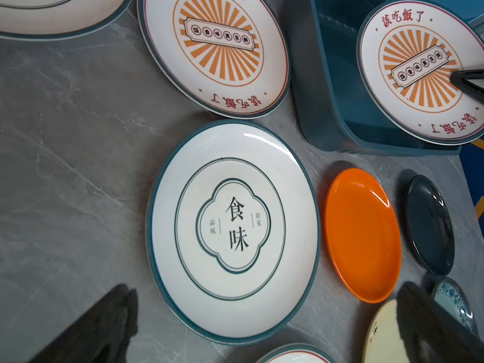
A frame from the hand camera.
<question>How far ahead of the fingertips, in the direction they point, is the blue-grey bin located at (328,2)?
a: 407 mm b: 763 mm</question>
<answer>a</answer>
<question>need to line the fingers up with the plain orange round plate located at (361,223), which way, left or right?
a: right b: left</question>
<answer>a</answer>
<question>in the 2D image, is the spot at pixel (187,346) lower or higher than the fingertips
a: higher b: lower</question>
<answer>b</answer>
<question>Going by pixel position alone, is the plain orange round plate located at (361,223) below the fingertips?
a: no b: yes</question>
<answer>a</answer>
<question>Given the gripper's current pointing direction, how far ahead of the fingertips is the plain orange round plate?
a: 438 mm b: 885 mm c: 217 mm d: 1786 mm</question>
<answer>c</answer>
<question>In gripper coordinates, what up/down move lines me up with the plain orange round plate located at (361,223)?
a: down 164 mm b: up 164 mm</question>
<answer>a</answer>
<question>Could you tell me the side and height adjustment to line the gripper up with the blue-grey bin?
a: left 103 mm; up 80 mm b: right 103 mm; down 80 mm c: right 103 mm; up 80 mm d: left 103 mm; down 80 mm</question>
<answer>c</answer>
